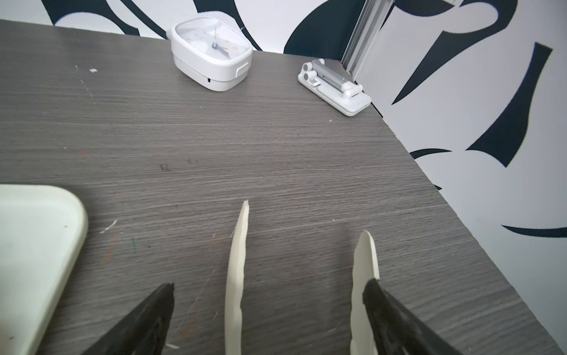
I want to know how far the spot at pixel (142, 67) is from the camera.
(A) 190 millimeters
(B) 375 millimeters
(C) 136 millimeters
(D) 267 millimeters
D
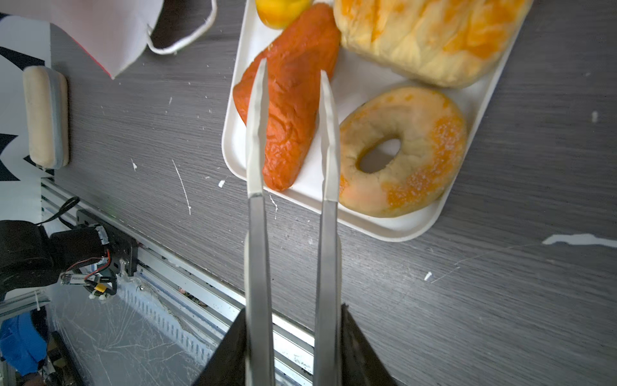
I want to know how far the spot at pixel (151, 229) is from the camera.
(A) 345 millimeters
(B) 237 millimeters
A
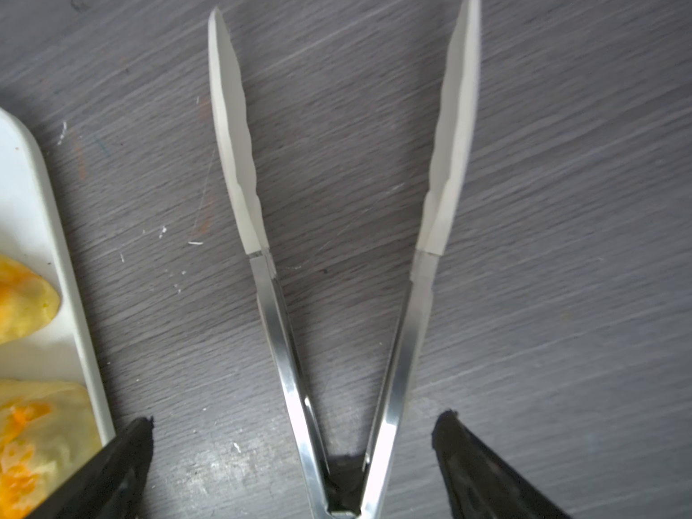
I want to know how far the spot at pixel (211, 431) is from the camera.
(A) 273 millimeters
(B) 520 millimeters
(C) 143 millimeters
C
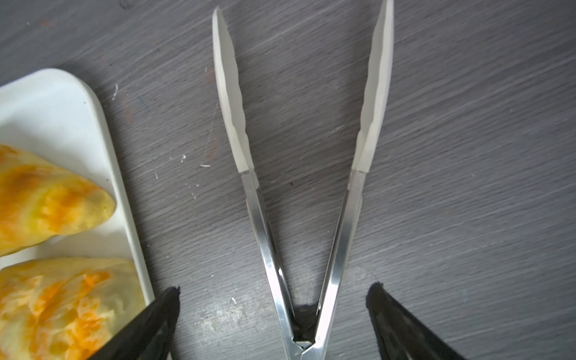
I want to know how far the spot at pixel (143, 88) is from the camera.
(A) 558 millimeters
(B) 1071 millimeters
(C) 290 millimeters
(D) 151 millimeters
D
